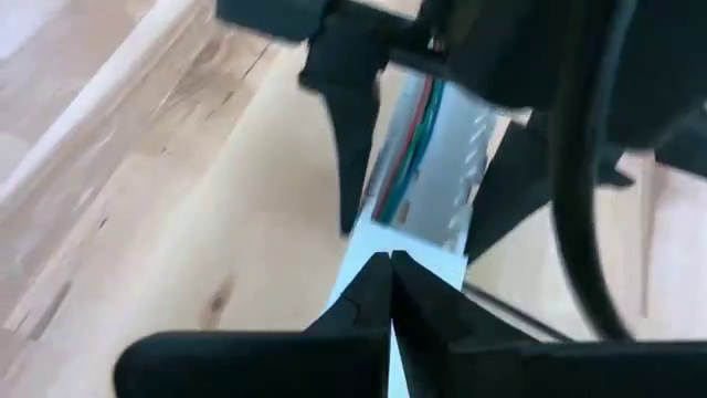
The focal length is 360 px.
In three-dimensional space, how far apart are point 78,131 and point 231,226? They're about 4.0 inches apart.
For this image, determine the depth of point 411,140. I'd say 6.1 inches.
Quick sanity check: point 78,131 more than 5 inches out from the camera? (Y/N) Y.
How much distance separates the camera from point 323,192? It's roughly 8.1 inches from the lens.
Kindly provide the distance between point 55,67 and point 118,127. About 2.1 inches.
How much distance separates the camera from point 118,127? I'd estimate 7.8 inches.
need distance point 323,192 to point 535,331 Best guess: 5.6 inches.
